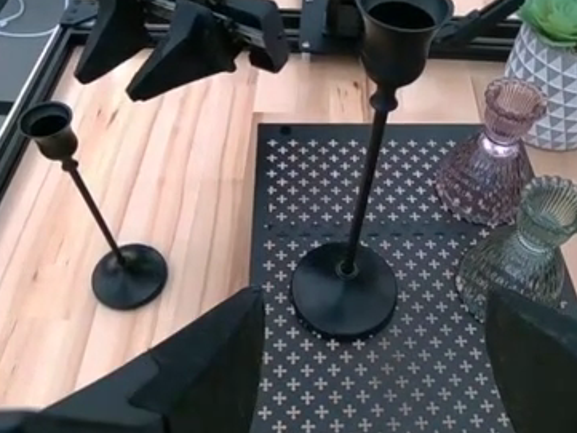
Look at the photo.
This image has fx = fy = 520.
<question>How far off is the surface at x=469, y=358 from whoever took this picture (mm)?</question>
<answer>Approx. 306 millimeters.</answer>
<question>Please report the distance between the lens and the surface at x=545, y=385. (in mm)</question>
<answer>Approx. 77 millimeters.</answer>
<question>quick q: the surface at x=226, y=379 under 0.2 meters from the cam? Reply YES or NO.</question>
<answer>YES.</answer>
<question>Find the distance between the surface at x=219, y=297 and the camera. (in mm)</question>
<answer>Approx. 488 millimeters.</answer>
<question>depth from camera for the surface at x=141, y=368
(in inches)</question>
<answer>Approx. 2.8 inches.</answer>
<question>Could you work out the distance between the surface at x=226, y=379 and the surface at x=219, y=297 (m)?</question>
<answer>Approx. 0.415 meters.</answer>
